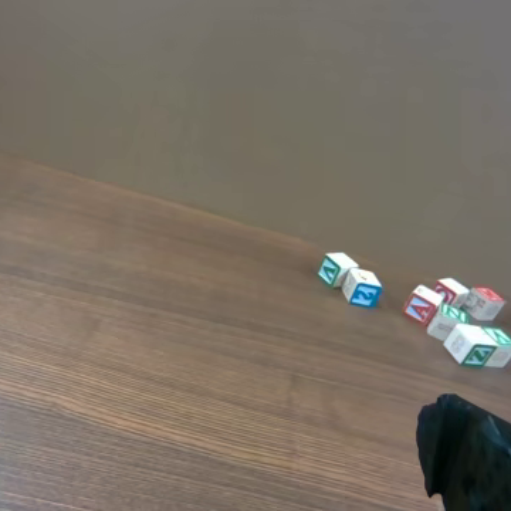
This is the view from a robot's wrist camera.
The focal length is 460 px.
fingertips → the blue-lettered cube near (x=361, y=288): 17.6 inches
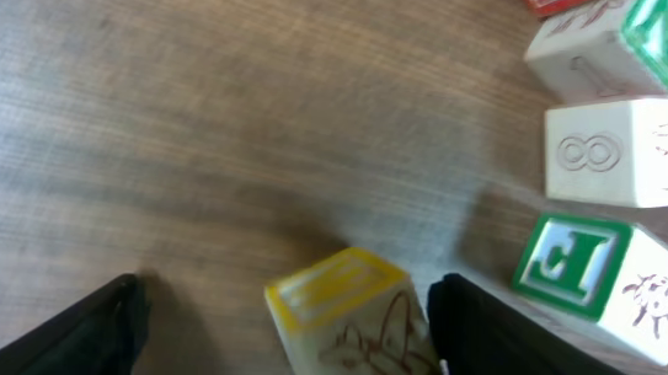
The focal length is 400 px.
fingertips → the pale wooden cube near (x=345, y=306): 0.6 inches
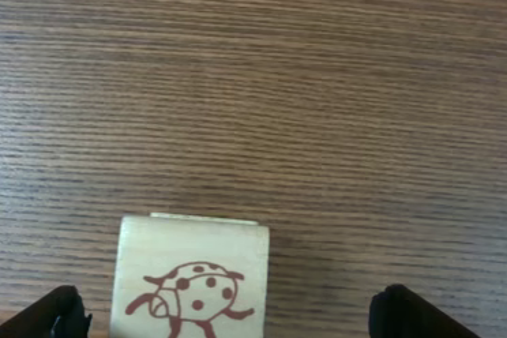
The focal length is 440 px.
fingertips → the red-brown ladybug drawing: 0.5 inches
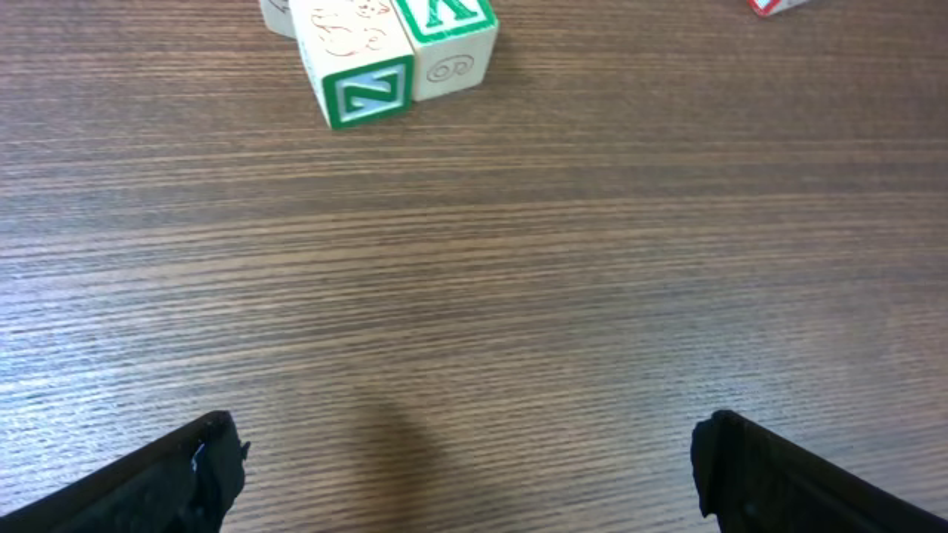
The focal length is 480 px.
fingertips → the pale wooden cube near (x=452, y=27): 4.9 inches
